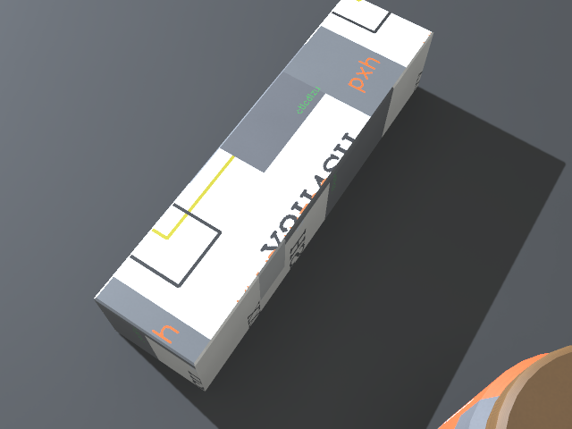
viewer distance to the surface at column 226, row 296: 24.9 cm
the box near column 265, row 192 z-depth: 26.9 cm
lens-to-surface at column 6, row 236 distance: 30.3 cm
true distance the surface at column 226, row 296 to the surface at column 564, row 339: 14.7 cm
